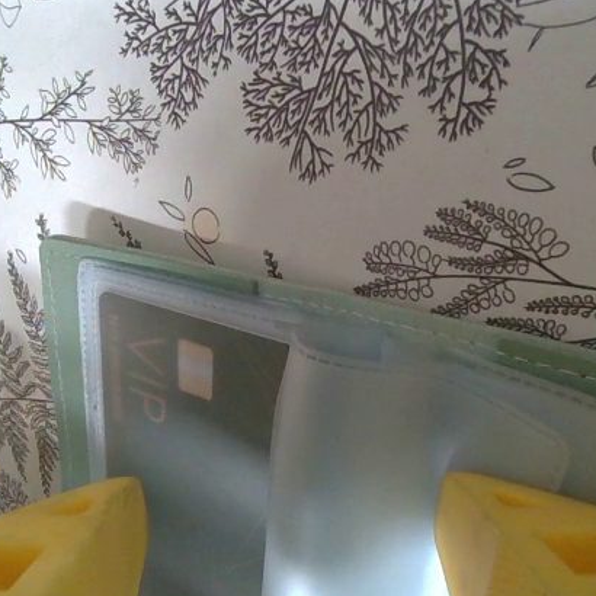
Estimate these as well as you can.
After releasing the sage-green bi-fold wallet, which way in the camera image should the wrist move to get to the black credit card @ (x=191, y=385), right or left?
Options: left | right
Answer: left
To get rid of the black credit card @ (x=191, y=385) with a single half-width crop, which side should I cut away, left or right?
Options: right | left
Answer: left
